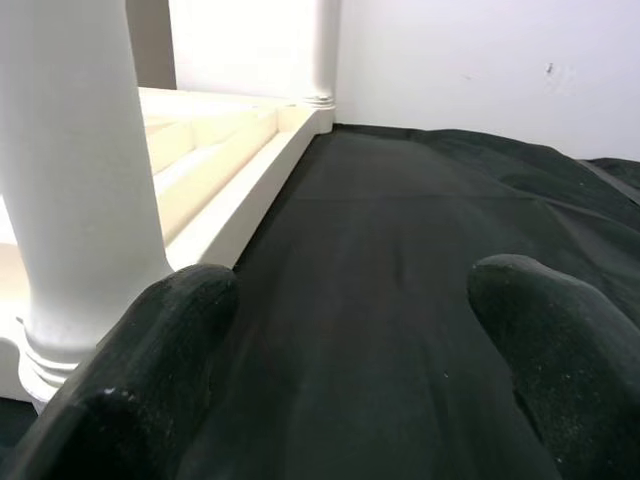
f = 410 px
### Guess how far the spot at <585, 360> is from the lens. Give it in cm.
About 6.4 centimetres from the camera.

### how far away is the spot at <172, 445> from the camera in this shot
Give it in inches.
2.6 inches, roughly.

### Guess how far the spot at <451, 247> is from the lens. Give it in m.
Roughly 0.278 metres from the viewpoint.

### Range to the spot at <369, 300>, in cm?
21.1 centimetres, roughly.

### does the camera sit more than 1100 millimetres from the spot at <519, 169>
No.

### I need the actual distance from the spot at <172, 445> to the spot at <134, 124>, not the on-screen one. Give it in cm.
Roughly 8.8 centimetres.

